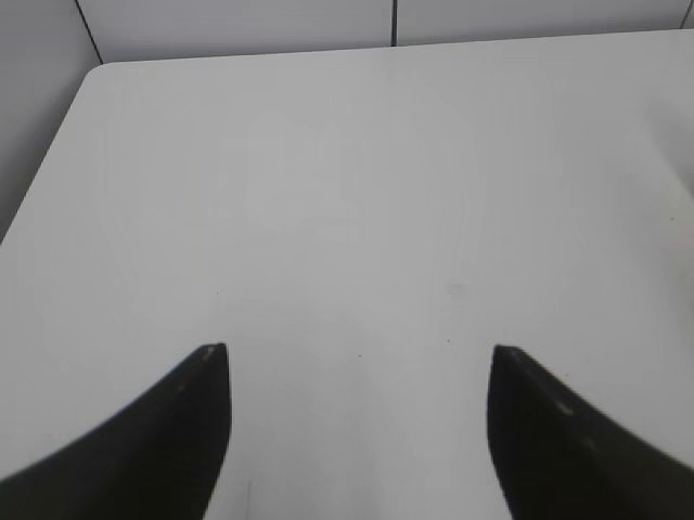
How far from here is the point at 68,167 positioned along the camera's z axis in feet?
1.738

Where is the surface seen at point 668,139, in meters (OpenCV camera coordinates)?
(0.302, -0.097, 0.507)

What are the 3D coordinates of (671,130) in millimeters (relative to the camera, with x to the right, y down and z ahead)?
(310, -107, 515)

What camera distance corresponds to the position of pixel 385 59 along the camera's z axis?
64.0 cm

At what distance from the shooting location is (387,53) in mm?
647

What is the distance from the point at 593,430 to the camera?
0.269ft

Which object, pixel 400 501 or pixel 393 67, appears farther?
pixel 393 67

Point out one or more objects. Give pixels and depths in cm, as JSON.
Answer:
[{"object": "grey panelled wall", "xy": [240, 22], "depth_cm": 65.7}, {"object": "bare white table", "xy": [358, 184], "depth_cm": 49.3}]

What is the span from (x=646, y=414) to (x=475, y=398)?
0.104 metres

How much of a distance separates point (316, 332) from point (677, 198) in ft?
1.067

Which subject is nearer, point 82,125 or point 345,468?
point 345,468

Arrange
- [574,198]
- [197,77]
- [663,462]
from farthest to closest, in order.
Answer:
[197,77]
[574,198]
[663,462]

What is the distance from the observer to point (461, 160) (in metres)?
0.506

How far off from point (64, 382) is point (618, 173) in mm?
476

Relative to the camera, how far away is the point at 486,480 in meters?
0.314

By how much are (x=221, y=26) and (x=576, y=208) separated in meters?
0.468

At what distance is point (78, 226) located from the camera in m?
0.471

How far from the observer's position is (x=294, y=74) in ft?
2.063
